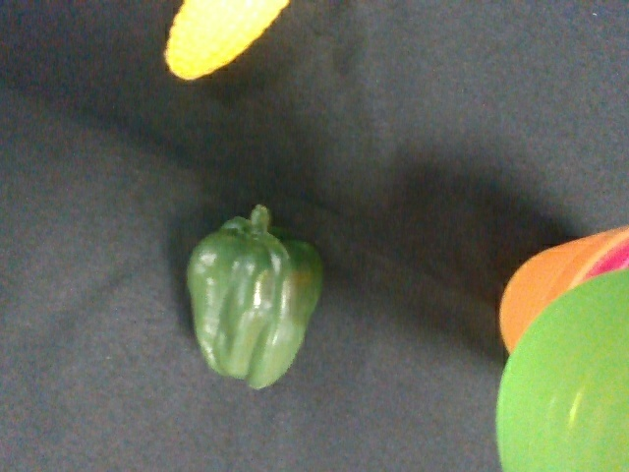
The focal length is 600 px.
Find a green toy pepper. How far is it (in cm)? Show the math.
Pixel: (254, 277)
Opposite edges: (216, 371), (276, 228)
Size in pixels = √((276 − 216)² + (371 − 228)²) = 155 px
Real size ≈ 5.7 cm
Depth = focal length × real size / size in pixels = 600 × 5.7 / 155 = 22.1 cm
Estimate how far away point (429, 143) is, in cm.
24.2
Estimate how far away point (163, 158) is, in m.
0.245
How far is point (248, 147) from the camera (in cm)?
24.4
